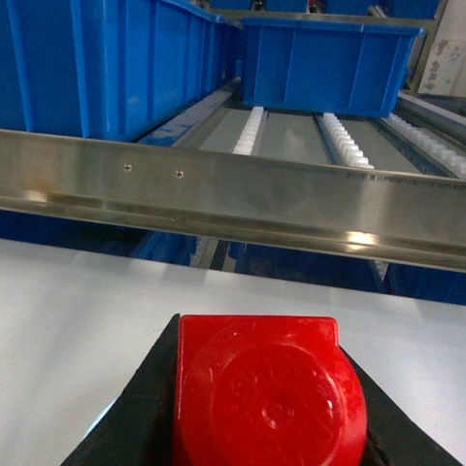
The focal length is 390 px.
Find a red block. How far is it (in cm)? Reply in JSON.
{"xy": [269, 395], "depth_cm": 6.3}
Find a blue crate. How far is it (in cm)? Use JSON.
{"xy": [352, 75], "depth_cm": 79.4}
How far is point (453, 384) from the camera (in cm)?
39.8
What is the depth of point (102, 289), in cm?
48.0
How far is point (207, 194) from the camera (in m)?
0.41
